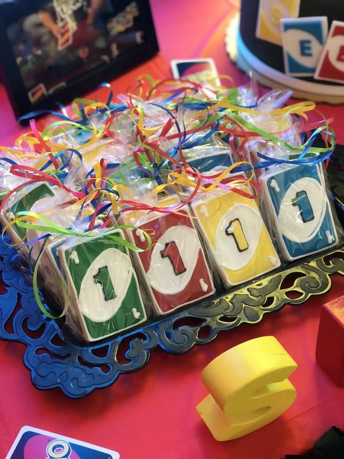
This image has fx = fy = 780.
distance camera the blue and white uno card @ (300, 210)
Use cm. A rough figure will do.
72 cm

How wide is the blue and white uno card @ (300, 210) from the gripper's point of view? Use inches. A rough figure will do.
2 in

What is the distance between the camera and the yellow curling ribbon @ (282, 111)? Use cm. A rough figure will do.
78 cm

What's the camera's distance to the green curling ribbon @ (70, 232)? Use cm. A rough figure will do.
66 cm

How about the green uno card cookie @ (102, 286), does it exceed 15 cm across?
No

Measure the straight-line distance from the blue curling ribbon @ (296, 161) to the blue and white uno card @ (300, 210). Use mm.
46 mm

